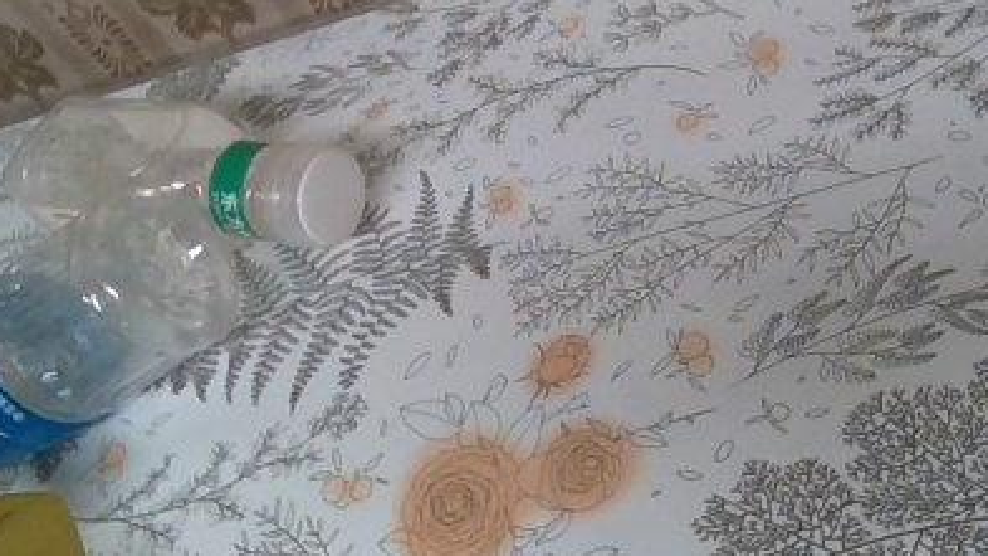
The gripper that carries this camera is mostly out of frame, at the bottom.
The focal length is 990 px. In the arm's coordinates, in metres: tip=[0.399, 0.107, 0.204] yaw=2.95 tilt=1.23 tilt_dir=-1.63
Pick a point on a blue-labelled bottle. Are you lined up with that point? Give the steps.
Blue-labelled bottle: at (43, 340)
Going straight down, the gripper lands: below the picture
Error right in the picture ≈ -0.235 m
Error up in the picture ≈ 0.153 m
Picture right, in the arm's axes = (cos(yaw), sin(yaw)) = (cos(2.95), sin(2.95)) = (-0.982, 0.190)
Picture up, in the arm's axes = (-sin(yaw), cos(yaw)) = (-0.190, -0.982)
Move = error right · picture right + error up · picture up = -0.235 · (-0.982, 0.190) + 0.153 · (-0.190, -0.982) = (0.202, -0.195) m
New position = tip + move = (0.399, 0.107) + (0.202, -0.195) = (0.601, -0.088) m
Distance to move = √(0.202² + (-0.195)²) = 0.281 m
Lined up (within 0.02 m)? 0.281 ≥ 0.02, so no
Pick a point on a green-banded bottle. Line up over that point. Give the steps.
Green-banded bottle: at (187, 189)
Going straight down, the gripper lands: below the picture
Error right in the picture ≈ -0.203 m
Error up in the picture ≈ 0.221 m
Picture right, in the arm's axes = (cos(yaw), sin(yaw)) = (cos(2.95), sin(2.95)) = (-0.982, 0.190)
Picture up, in the arm's axes = (-sin(yaw), cos(yaw)) = (-0.190, -0.982)
Move = error right · picture right + error up · picture up = -0.203 · (-0.982, 0.190) + 0.221 · (-0.190, -0.982) = (0.157, -0.256) m
New position = tip + move = (0.399, 0.107) + (0.157, -0.256) = (0.556, -0.149) m
Distance to move = √(0.157² + (-0.256)²) = 0.300 m
Lined up before moving (within 0.02 m)? 0.300 ≥ 0.02, so no
